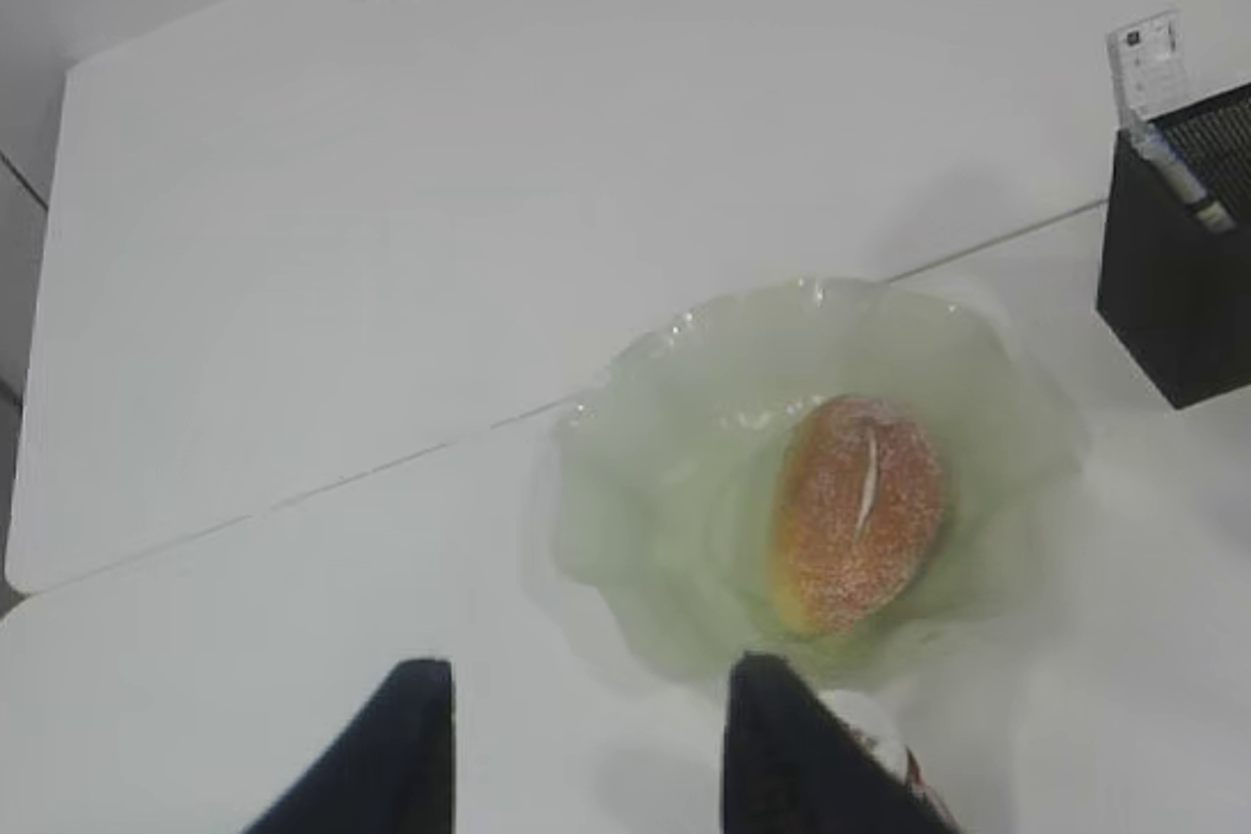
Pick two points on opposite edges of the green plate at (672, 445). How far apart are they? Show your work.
Actual span ≈ 22.2 cm
Edge pixels: (560, 467), (1056, 494)
Span in pixels = √((1056 - 560)² + (494 - 467)²) = 497 px
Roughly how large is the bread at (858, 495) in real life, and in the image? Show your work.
Actual span ≈ 9.9 cm
Edge pixels: (848, 625), (867, 397)
Span in pixels = √((867 - 848)² + (625 - 397)²) = 229 px
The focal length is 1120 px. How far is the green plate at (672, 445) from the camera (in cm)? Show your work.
Depth = focal length × actual span / span in pixels = 1120 × 22.2 / 497 = 50.0 cm
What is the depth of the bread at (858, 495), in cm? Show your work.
Depth = focal length × actual span / span in pixels = 1120 × 9.9 / 229 = 48.4 cm
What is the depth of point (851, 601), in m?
0.46
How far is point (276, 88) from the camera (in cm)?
90.7
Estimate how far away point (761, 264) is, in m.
0.64
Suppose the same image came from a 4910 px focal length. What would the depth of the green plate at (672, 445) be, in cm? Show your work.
Depth = focal length × actual span / span in pixels = 4910 × 22.2 / 497 = 219.3 cm
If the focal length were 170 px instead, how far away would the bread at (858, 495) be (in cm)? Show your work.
Depth = focal length × actual span / span in pixels = 170 × 9.9 / 229 = 7.3 cm
